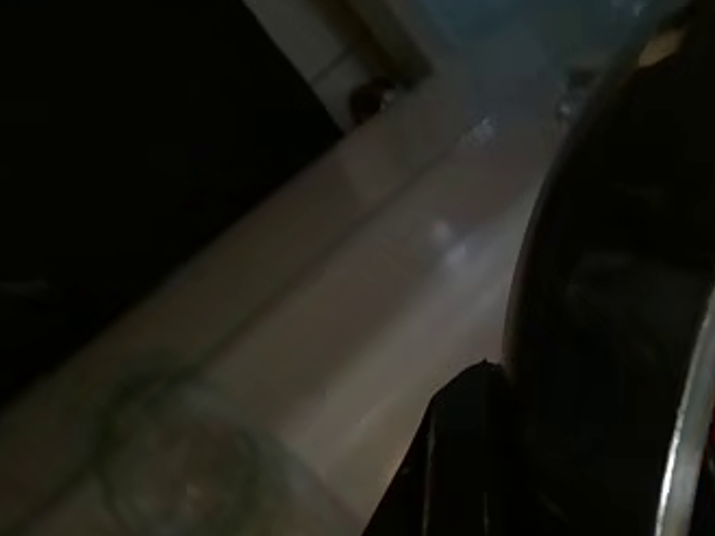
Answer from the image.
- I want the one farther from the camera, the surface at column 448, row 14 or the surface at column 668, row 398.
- The surface at column 448, row 14
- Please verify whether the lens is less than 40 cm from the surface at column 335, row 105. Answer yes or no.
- No
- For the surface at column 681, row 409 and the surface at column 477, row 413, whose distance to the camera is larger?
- The surface at column 477, row 413
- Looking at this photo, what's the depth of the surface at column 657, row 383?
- 6.5 cm
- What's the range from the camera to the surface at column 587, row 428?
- 7.2 cm
